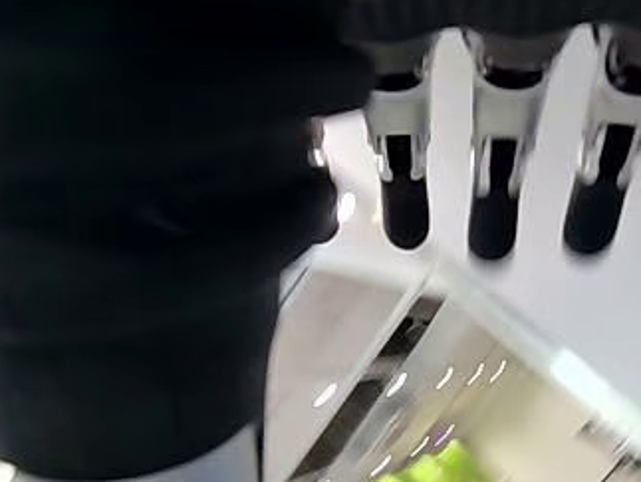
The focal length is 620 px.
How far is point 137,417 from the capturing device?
6.1 cm

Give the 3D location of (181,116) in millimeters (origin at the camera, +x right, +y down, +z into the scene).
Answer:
(-11, -10, 54)

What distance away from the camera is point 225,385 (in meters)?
0.06

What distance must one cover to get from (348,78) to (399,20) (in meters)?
0.01

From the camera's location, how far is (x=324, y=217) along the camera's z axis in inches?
2.48

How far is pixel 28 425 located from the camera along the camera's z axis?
0.06m

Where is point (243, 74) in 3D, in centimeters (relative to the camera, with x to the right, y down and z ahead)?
(-0.6, -1.4, 5.6)

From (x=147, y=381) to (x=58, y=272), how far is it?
1.3 cm

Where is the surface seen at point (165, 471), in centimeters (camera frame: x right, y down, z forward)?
(-1.6, 2.4, 6.3)

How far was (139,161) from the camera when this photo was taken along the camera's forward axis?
0.06 meters

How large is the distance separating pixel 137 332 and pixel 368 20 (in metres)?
0.04

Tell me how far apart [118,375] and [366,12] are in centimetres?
4.4

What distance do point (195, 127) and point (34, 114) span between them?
1.2 cm

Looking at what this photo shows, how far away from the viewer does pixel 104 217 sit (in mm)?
55

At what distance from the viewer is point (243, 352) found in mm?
64

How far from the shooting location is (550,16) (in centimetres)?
7.1

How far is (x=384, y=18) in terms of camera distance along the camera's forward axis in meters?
0.07
